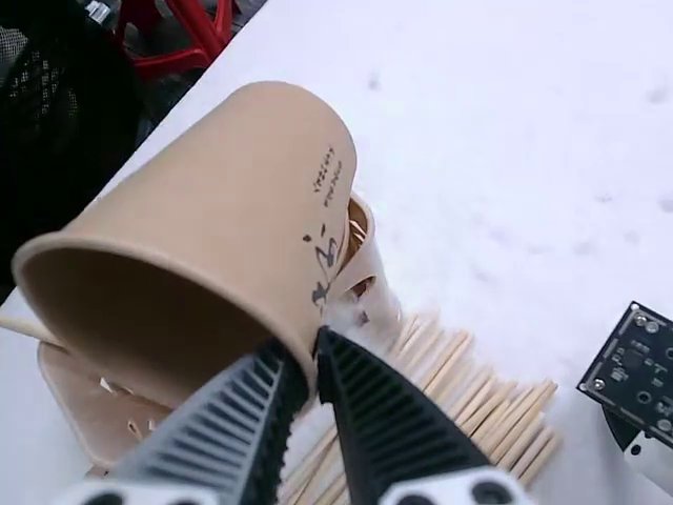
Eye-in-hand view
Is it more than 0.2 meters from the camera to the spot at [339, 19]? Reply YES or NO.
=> YES
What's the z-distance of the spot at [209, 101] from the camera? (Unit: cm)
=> About 45 centimeters
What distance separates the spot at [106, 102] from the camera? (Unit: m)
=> About 0.71 meters
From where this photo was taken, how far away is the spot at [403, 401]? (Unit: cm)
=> About 10 centimeters
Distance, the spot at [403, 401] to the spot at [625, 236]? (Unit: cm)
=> About 29 centimeters
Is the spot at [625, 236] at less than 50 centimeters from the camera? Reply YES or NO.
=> YES
